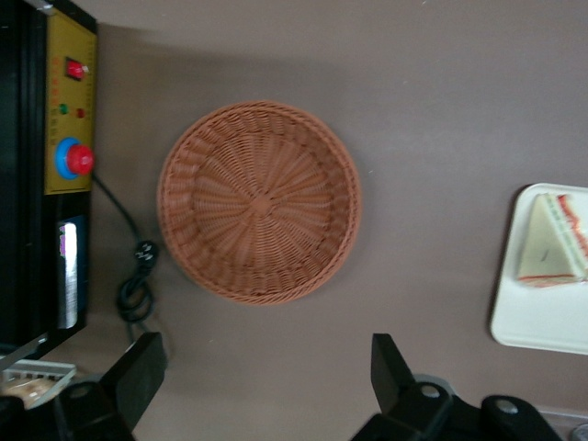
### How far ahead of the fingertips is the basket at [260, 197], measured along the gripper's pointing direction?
about 15.6 inches

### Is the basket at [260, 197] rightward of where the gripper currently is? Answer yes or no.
no

